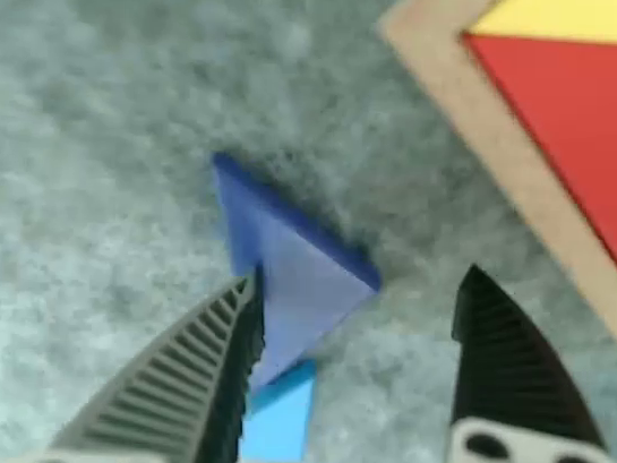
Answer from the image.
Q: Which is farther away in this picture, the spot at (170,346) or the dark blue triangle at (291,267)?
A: The dark blue triangle at (291,267) lies farther out.
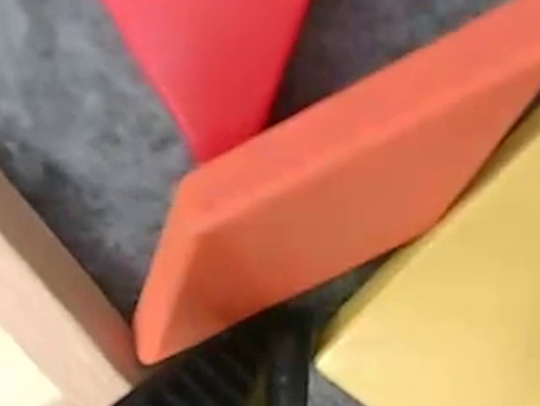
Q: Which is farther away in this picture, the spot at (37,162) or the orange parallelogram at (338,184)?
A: The spot at (37,162) lies farther out.
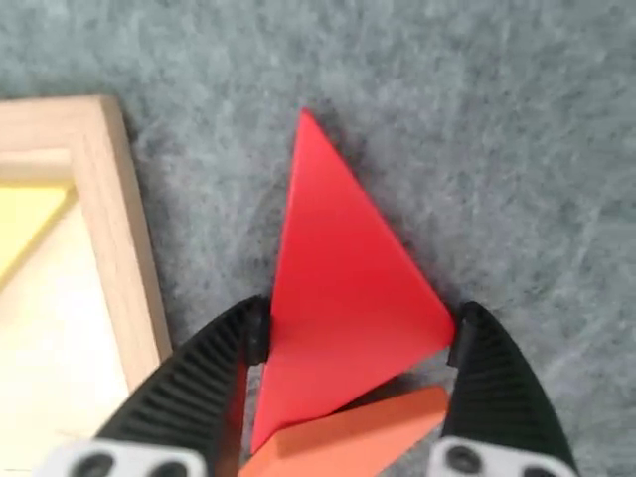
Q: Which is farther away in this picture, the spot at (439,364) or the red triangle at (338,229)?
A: The spot at (439,364) lies farther out.
